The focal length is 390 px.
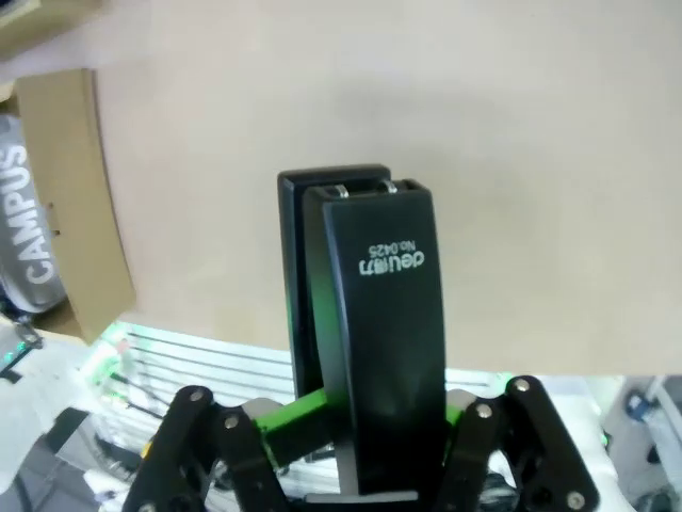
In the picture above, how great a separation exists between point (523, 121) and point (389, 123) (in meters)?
0.100

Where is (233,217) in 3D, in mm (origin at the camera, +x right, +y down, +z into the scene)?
(-90, -39, 311)

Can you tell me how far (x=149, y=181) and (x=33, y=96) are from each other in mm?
134

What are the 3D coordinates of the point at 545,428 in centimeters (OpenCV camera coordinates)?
(5.6, 4.5, 8.8)

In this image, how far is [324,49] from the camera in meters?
0.246

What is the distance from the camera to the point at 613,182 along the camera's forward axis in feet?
0.818

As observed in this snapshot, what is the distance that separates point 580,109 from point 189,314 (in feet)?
1.287

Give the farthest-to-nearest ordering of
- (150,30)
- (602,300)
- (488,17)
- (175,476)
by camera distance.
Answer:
(602,300) → (150,30) → (488,17) → (175,476)

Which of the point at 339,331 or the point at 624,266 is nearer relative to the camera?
the point at 339,331

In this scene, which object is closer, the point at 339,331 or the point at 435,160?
the point at 339,331

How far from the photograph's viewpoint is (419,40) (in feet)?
0.767

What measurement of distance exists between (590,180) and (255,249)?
0.283 meters

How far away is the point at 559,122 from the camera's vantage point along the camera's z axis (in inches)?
9.45

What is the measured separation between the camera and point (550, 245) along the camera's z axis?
28.0 cm

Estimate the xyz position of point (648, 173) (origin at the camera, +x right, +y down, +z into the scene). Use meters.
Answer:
(0.254, -0.074, 0.239)

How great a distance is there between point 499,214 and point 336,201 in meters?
0.230

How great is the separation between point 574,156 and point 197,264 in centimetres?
33.3

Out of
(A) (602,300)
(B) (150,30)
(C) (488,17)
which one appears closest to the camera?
(C) (488,17)

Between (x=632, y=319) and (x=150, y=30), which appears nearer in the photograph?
(x=150, y=30)

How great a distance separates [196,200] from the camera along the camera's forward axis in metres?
0.309

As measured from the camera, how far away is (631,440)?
4.605ft

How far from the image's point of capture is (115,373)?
58.0 centimetres

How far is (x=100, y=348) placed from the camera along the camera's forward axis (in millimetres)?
562
